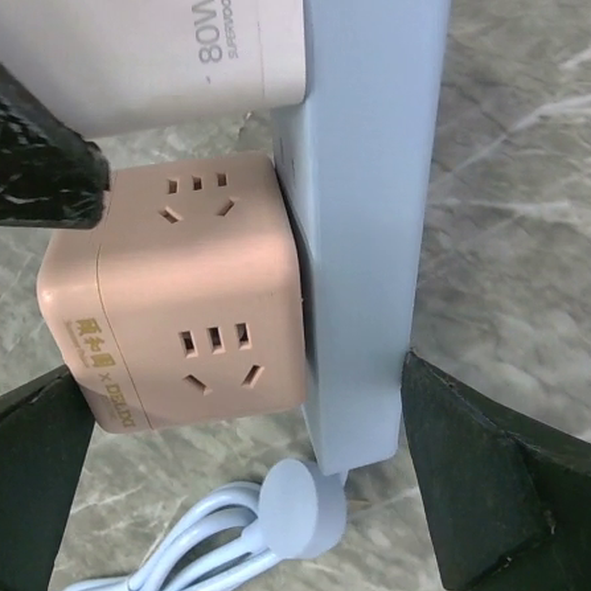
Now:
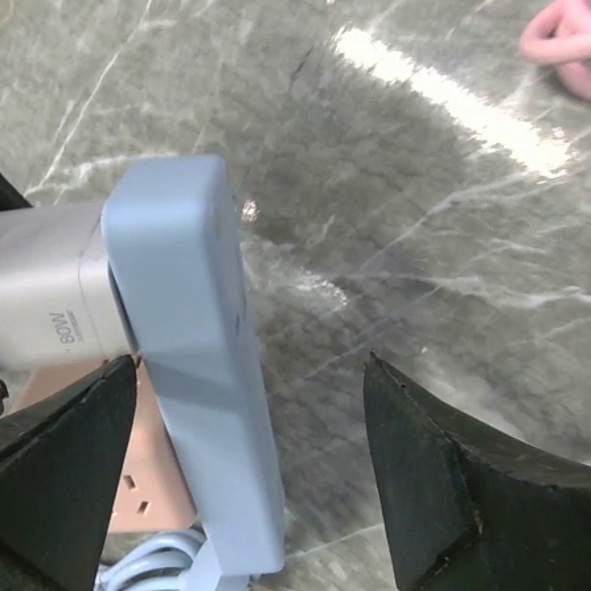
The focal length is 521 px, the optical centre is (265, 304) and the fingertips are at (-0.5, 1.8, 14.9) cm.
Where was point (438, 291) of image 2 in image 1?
[518, 219]
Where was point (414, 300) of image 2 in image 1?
[488, 230]
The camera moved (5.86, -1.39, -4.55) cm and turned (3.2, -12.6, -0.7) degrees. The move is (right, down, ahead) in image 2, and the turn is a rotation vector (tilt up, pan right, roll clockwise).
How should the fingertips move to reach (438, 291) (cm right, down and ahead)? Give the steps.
In image 1: (518, 219)
Lens distortion: small
With the camera's turn undone = (518, 219) rotated by (-3.2, 12.6, 0.7) degrees = (678, 243)
Parallax in x = 678 - 438 = 240 px
Pixels from centre = 678 - 265 = 413 px
Depth = (focal length * move right - pixels from centre * move ahead) / parallax = (521 * 5.86 - 413 * (-4.55)) / 240 = (3053.06 - (-1879.15)) / 240 = 4932.21 / 240 = 20.6 cm
Right of the camera = (x - centre x) * depth / focal length = (438 - 265) * 20.6 / 521 = 6.8 cm
Down from the camera = (y - centre y) * depth / focal length = (291 - 304) * 20.6 / 521 = -0.5 cm
From the fingertips = (right, down, depth) - fingertips = (6.8, -0.5, 20.6) - (-0.5, 1.8, 14.9) = (7.3, -2.3, 5.7) cm
If I closed now, would that point be between the fingertips? no
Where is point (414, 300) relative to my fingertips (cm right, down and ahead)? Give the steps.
In image 1: (488, 230)
Lens distortion: small
With the camera's turn undone = (488, 230) rotated by (-3.2, 12.6, 0.7) degrees = (639, 256)
Parallax in x = 639 - 414 = 225 px
Pixels from centre = 639 - 265 = 374 px
Depth = (focal length * move right - pixels from centre * move ahead) / parallax = (521 * 5.86 - 374 * (-4.55)) / 225 = (3053.06 - (-1701.7)) / 225 = 4754.76 / 225 = 21.1 cm
Right of the camera = (x - centre x) * depth / focal length = (414 - 265) * 21.1 / 521 = 6.0 cm
Down from the camera = (y - centre y) * depth / focal length = (300 - 304) * 21.1 / 521 = -0.2 cm
From the fingertips = (right, down, depth) - fingertips = (6.0, -0.2, 21.1) - (-0.5, 1.8, 14.9) = (6.5, -2.0, 6.2) cm
If I closed now, would that point be between the fingertips? no
